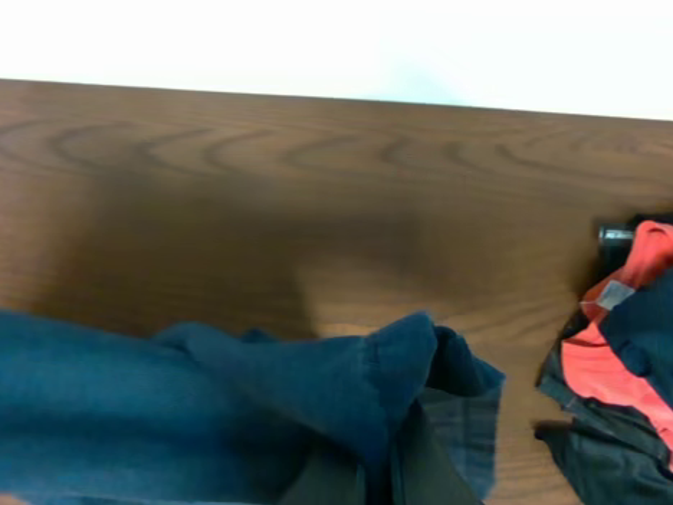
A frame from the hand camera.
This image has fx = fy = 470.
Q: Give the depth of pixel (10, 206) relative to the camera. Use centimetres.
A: The depth is 61.8 cm.
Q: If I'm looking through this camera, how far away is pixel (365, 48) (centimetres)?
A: 59.0 cm, roughly.
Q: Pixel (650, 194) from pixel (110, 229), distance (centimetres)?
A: About 73.0 cm, straight-line.
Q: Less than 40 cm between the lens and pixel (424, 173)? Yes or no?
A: No
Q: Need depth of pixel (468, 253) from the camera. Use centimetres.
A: I'd estimate 59.2 cm.
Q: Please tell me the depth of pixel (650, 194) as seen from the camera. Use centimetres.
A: About 62.4 cm.
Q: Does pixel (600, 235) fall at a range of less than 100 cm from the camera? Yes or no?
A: Yes
